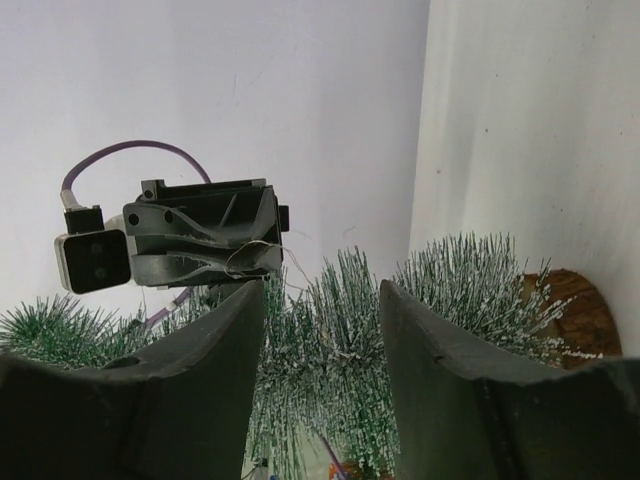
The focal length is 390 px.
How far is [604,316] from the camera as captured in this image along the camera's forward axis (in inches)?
8.45

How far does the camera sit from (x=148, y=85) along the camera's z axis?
716 mm

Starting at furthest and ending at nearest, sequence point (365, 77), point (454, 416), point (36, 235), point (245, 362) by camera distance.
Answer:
point (36, 235) > point (365, 77) > point (245, 362) > point (454, 416)

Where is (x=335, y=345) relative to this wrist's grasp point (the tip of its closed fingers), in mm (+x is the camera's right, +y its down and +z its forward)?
(7, 40, 66)

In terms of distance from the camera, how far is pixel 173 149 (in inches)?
29.06

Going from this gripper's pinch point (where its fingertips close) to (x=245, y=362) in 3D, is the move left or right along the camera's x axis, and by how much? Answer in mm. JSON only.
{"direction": "left", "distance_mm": 21}

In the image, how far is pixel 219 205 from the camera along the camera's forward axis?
25.4 cm

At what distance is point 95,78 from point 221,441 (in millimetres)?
821

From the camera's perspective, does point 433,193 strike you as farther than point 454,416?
Yes

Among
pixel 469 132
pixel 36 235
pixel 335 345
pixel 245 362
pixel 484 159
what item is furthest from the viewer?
pixel 36 235

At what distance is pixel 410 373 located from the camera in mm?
92

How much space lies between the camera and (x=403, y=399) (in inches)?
3.97

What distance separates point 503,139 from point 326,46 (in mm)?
454

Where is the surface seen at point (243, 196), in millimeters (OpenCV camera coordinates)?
(-53, -30, 256)

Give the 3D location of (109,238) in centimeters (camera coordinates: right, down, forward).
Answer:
(-15.9, -0.3, 28.7)

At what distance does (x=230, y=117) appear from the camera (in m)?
0.734

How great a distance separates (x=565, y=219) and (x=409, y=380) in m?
0.218

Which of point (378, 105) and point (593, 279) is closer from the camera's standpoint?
point (593, 279)

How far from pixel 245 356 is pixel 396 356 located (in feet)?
0.138

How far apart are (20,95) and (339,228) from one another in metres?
0.652

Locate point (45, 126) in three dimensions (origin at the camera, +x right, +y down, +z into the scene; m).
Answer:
(-0.535, -0.223, 0.740)

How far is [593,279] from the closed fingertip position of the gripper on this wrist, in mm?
176

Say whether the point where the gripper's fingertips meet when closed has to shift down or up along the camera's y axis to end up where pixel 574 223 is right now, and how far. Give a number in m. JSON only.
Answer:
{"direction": "up", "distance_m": 0.029}

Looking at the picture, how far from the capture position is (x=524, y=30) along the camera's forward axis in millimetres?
316

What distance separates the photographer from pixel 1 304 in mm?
868

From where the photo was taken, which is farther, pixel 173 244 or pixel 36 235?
pixel 36 235

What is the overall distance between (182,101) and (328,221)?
358mm
